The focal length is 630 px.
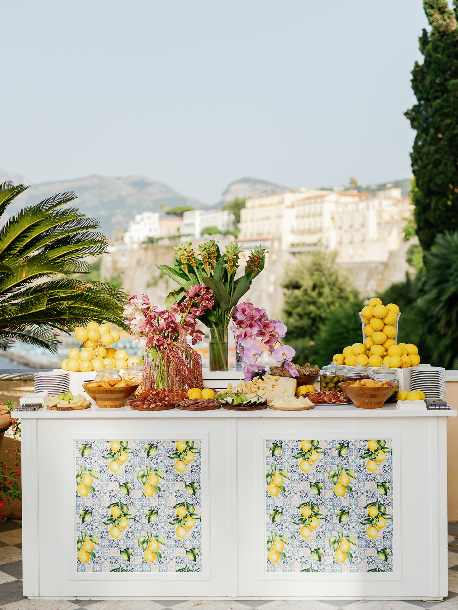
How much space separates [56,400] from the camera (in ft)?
10.1

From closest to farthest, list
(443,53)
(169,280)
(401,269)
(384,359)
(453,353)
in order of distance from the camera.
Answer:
(384,359), (453,353), (443,53), (401,269), (169,280)

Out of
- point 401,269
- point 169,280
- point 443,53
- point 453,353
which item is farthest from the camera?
point 169,280

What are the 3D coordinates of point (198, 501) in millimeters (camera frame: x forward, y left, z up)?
(2982, 144, -931)

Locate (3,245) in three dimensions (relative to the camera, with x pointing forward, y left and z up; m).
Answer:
(4.05, 1.45, 0.39)

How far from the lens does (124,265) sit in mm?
65062

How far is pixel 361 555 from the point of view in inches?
116

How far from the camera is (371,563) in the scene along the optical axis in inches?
116

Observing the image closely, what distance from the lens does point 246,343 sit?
3.34 meters

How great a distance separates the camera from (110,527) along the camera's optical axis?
300 centimetres

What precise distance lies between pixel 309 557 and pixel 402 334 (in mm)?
12145

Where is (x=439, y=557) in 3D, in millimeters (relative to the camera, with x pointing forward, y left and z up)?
(2920, -977, -1172)

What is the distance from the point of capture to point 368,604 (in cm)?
290

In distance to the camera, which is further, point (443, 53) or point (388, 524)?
point (443, 53)

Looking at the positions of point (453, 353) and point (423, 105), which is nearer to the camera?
point (453, 353)

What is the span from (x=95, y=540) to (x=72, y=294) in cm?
176

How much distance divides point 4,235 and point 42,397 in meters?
1.37

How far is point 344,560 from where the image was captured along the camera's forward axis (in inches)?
116

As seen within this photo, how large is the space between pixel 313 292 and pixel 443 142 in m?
19.1

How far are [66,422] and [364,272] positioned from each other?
157 feet

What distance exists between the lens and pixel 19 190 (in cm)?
419

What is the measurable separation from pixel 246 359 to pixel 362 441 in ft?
2.50
